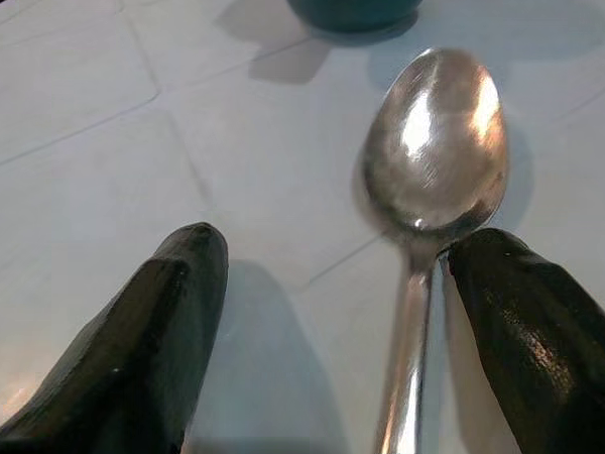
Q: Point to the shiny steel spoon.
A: column 436, row 151
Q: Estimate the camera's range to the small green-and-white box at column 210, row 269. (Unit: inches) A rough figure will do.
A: I don't see the small green-and-white box anywhere in the frame.
